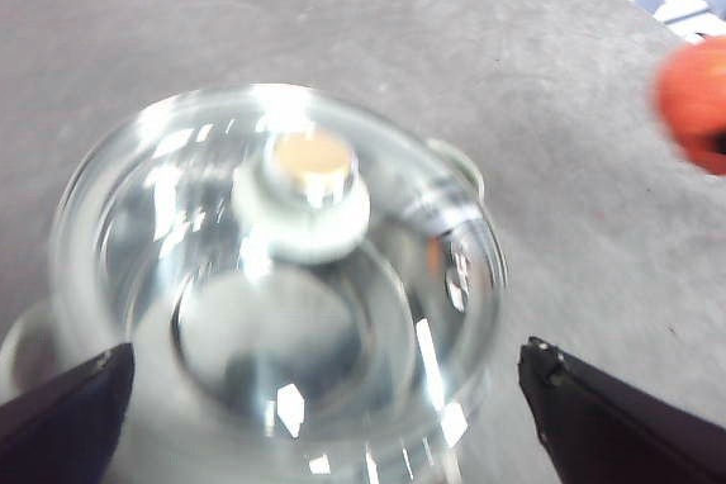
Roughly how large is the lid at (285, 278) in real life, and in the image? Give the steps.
Actual span: about 23.2 cm
Edges: (55, 228), (493, 324)
Span in pixels = sqrt((493 - 55)^2 + (324 - 228)^2) = 448 px
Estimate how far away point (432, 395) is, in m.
0.28
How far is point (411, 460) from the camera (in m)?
0.28
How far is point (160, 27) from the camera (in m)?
0.65
